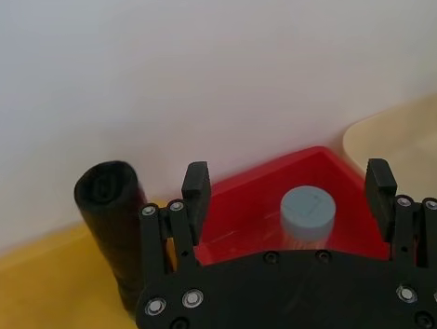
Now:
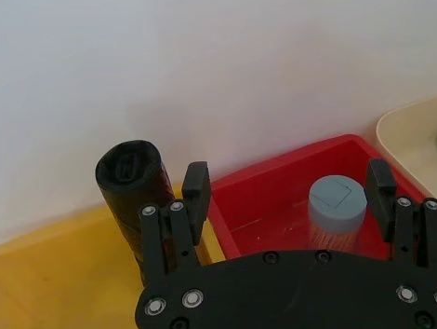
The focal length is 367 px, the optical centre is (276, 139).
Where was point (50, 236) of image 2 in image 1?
[25, 258]
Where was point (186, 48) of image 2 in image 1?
[159, 71]
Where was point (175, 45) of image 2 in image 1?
[148, 68]
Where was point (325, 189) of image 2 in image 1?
[296, 200]
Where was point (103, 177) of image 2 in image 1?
[82, 198]
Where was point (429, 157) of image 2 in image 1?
[393, 164]
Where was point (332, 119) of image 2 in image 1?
[300, 133]
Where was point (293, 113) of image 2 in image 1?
[263, 128]
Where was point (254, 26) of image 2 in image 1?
[223, 49]
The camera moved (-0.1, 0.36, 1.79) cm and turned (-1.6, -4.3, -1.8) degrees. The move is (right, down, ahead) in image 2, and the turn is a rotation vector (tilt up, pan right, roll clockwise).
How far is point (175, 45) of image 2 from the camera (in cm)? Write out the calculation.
Match in image 1: (148, 68)
Lens distortion: small
Corrected for the turn = (148, 68) rotated by (1.6, 4.3, 1.8) degrees = (180, 56)
Disparity in y = 56 - 45 = 11 px
Pixels from centre = 56 - 139 = -83 px
Depth = (focal length * move down - pixels from centre * move ahead) / disparity = (367 * 0.36 - (-83) * 1.79) / 11 = (132.12 - (-148.57)) / 11 = 280.69 / 11 = 25.5 cm
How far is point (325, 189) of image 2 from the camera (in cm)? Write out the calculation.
Match in image 1: (296, 200)
Lens distortion: small
Corrected for the turn = (296, 200) rotated by (1.6, 4.3, 1.8) degrees = (322, 191)
Disparity in x = 322 - 325 = -3 px, too small to triangulate
Depth: about 32.2 cm
